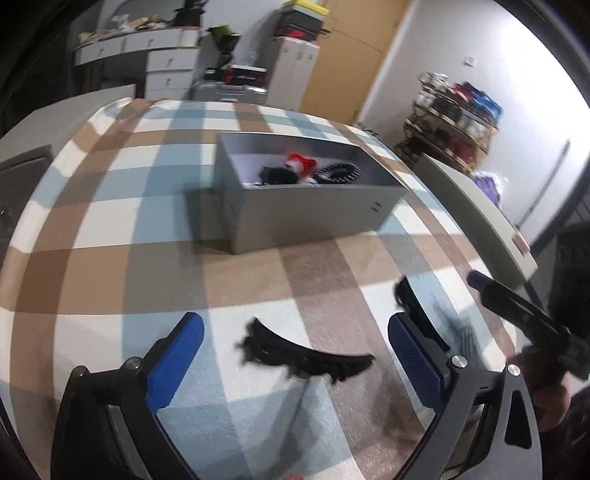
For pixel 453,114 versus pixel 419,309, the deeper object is pixel 453,114.
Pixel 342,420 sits 0.12 m from the camera.
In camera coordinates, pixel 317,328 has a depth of 0.16 m.
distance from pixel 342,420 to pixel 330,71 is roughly 2.45 m
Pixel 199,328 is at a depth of 0.10 m.
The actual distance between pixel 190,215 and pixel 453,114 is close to 1.65 m.
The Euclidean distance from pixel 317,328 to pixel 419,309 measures 0.10 m.
